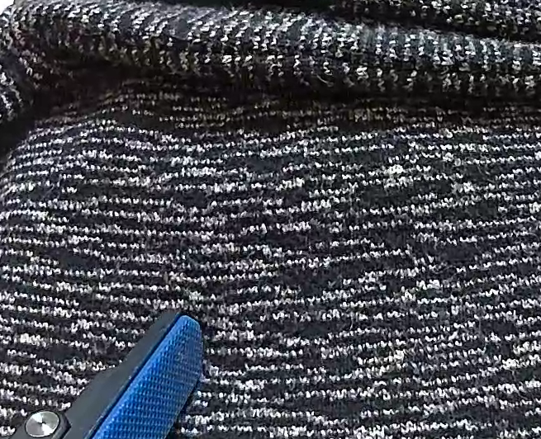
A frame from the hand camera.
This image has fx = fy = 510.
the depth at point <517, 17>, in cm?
11.6cm or so.
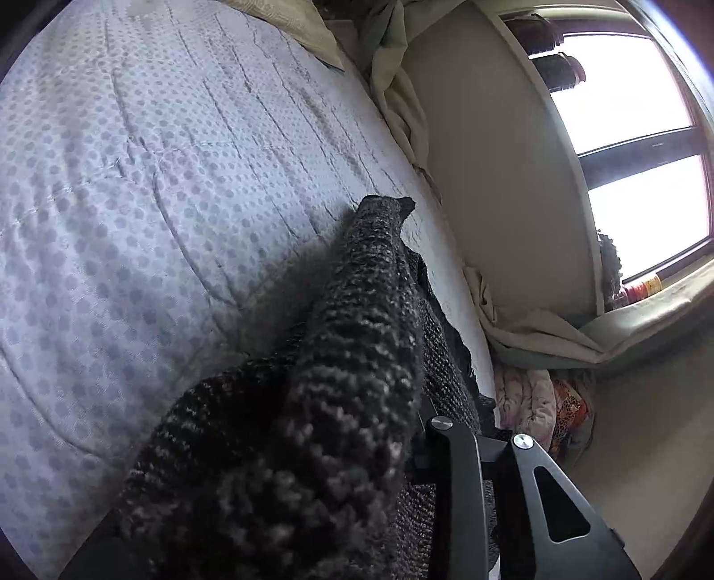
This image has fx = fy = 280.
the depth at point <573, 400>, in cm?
68.1cm or so.
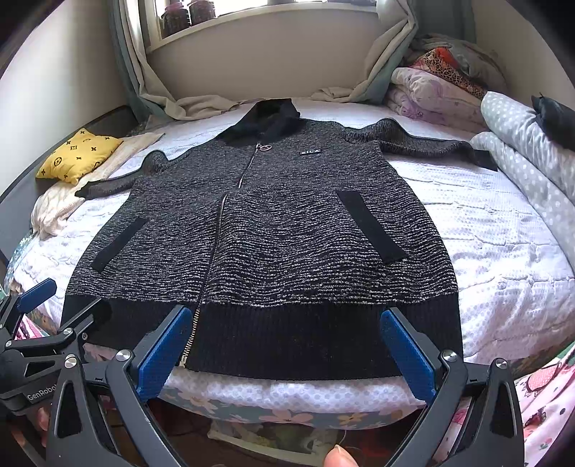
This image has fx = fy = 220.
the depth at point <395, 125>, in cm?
42.6cm or so.
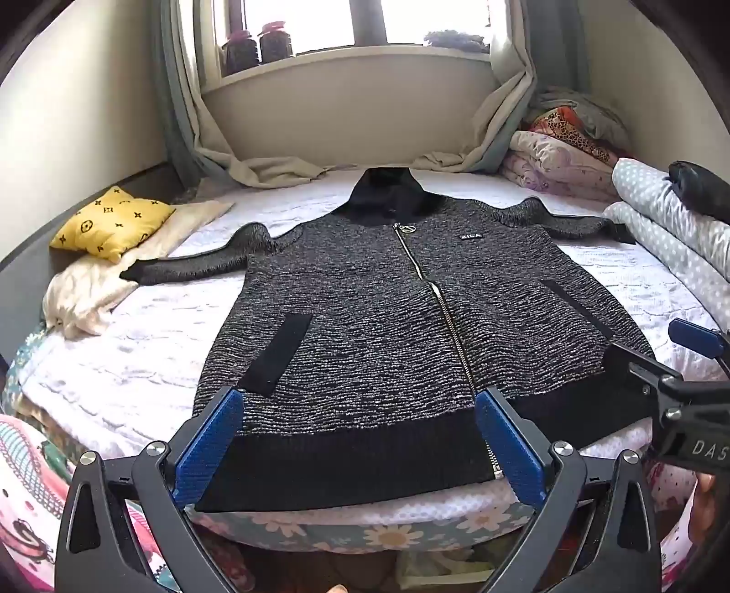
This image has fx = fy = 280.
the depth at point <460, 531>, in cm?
16.5cm or so.
